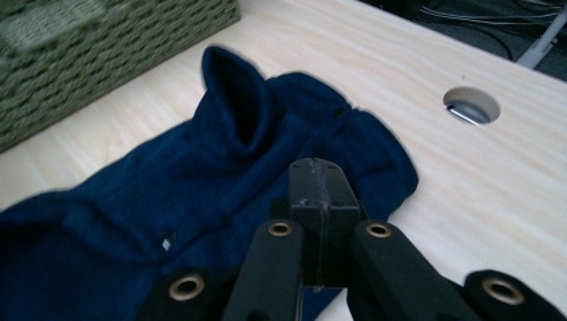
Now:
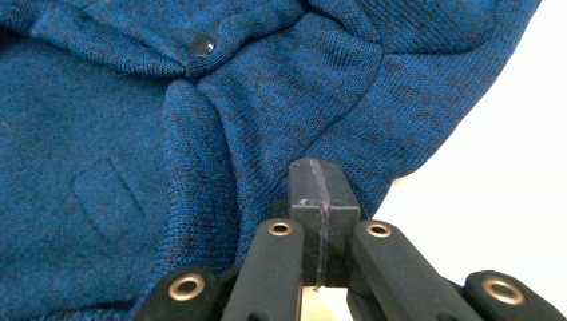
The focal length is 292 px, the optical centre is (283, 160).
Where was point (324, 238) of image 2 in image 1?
moved
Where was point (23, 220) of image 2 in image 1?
out of view
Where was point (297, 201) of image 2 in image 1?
moved
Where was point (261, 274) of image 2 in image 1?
on the gripper
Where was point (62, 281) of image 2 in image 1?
out of view
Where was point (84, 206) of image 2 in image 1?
out of view
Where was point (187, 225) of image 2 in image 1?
out of view
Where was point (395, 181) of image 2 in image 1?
out of view
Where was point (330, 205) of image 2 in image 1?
moved
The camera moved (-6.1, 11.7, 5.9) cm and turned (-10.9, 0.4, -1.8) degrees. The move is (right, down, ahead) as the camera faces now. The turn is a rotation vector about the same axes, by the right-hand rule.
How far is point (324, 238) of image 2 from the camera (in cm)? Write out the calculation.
Match in image 1: it moved, so can't triangulate
Estimated depth ~ 8.0 cm
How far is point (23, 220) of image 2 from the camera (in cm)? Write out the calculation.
Match in image 1: out of view, so can't triangulate
Estimated depth ~ 10.0 cm
